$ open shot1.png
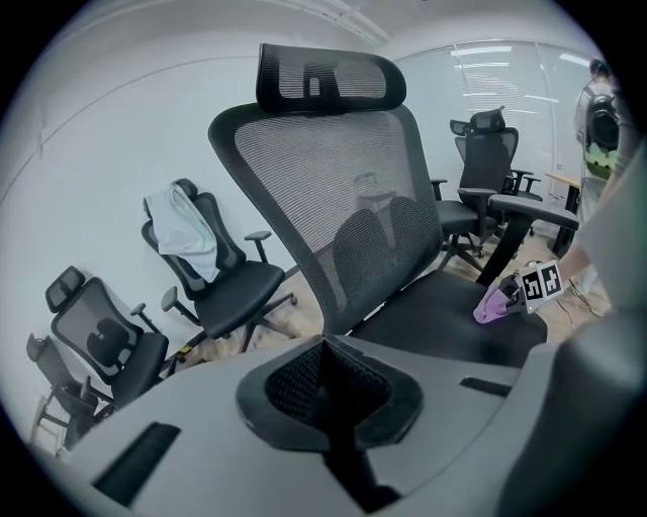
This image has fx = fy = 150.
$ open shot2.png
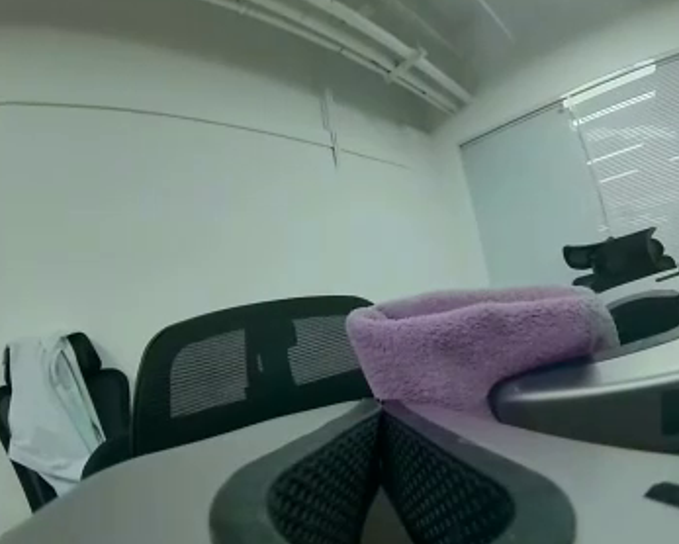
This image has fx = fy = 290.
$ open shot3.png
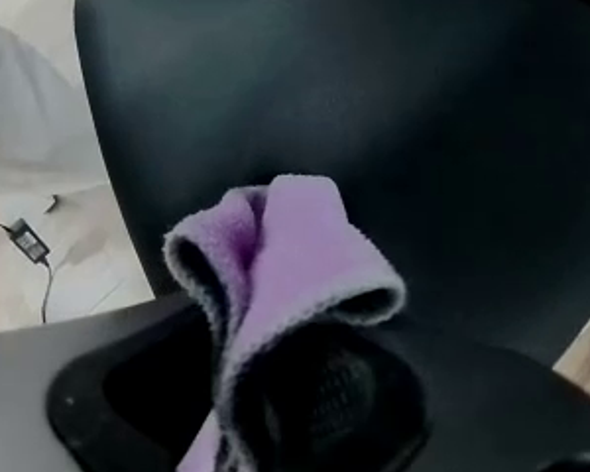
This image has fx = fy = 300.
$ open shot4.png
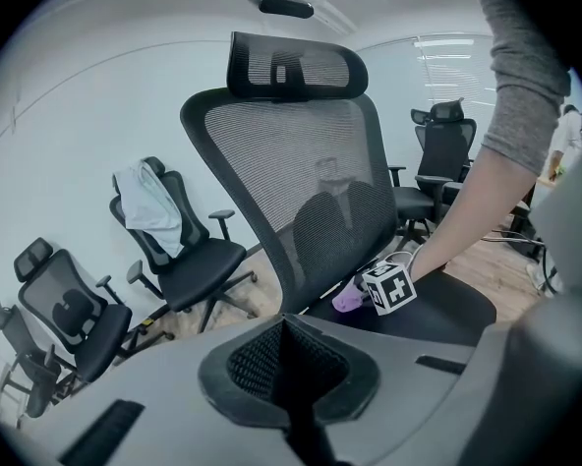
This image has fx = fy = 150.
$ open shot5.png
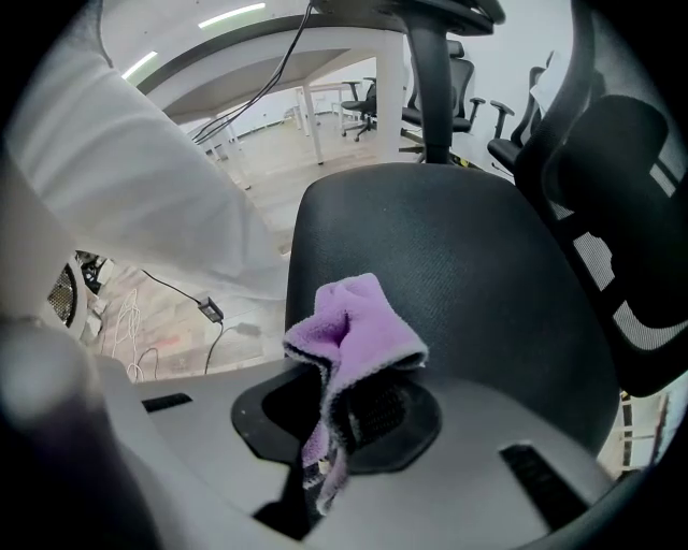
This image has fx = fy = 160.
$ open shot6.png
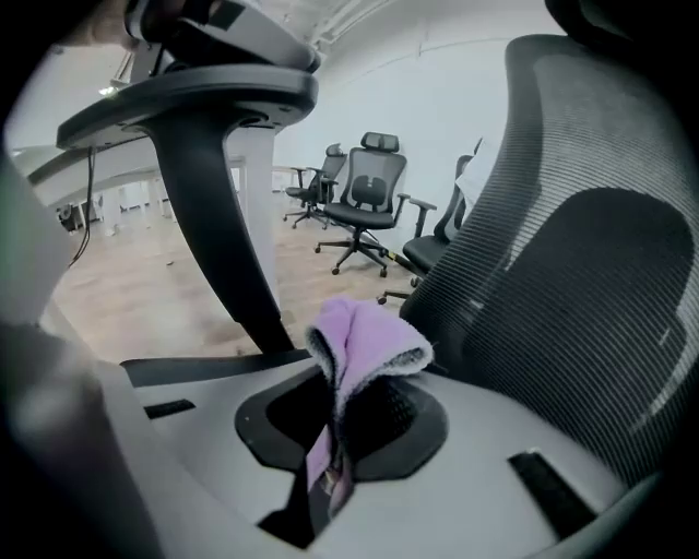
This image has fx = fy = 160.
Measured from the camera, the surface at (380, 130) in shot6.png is 130.3 centimeters away.
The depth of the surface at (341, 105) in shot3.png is 17.1 centimeters.
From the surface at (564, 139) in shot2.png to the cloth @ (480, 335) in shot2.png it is 265.8 centimeters.
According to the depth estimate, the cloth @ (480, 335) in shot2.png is 9.6 centimeters from the camera.
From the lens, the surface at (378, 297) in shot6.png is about 104.4 centimeters away.
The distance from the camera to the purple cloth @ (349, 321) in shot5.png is 9.7 centimeters.
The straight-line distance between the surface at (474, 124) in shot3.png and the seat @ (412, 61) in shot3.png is 5.8 centimeters.
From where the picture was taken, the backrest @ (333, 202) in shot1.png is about 27.1 centimeters away.
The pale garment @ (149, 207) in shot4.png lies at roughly 66.8 centimeters from the camera.
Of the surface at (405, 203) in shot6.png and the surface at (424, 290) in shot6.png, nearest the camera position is the surface at (424, 290) in shot6.png.
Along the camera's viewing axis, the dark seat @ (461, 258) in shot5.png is 14.3 centimeters out.
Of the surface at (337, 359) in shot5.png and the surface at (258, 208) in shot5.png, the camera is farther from the surface at (258, 208) in shot5.png.
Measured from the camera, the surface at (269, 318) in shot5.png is 57.7 centimeters away.
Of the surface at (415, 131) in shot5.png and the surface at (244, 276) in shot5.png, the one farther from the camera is the surface at (415, 131) in shot5.png.
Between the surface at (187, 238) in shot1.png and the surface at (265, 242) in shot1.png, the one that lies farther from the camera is the surface at (265, 242) in shot1.png.
